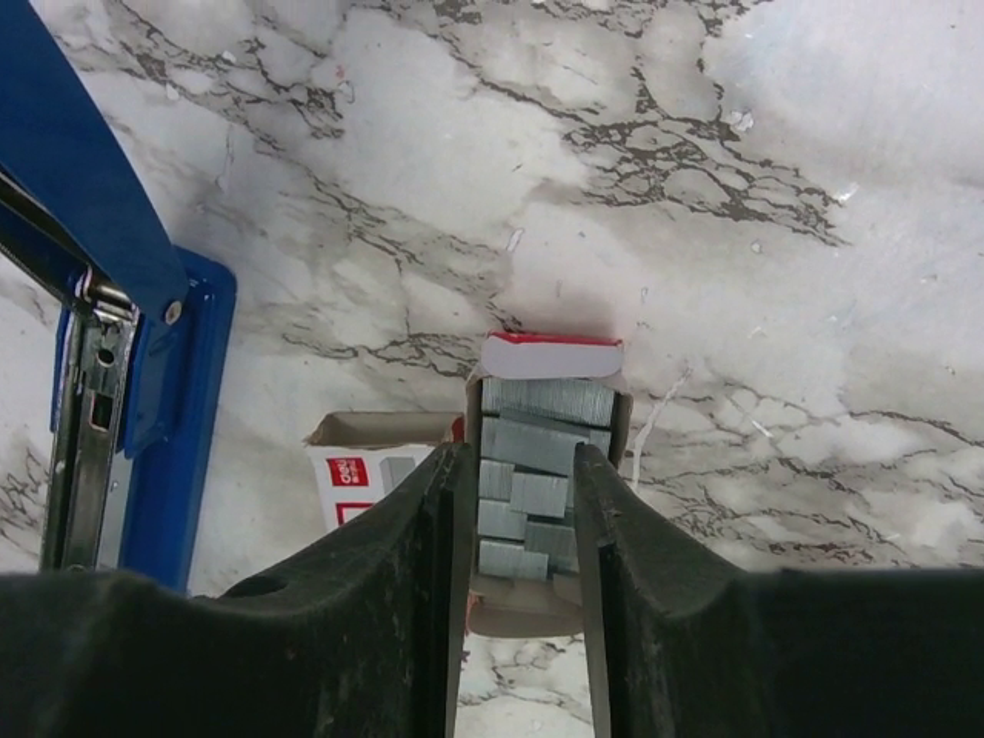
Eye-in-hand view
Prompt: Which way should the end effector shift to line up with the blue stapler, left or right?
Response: left

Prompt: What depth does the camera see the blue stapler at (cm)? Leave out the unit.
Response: 9.5

